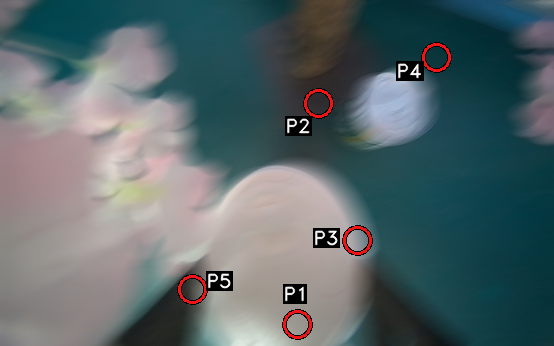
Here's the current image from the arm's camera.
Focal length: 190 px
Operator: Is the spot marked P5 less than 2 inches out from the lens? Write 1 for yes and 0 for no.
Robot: 0
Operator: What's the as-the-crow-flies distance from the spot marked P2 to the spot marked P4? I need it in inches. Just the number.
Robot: 6.8
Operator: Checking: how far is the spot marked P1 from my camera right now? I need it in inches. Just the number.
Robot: 3.4
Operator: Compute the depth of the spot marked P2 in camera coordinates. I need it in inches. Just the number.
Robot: 10.7
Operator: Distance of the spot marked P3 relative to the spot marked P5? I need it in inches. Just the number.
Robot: 3.1
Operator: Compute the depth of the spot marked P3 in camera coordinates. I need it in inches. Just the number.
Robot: 3.6
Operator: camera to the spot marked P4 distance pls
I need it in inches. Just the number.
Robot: 10.6
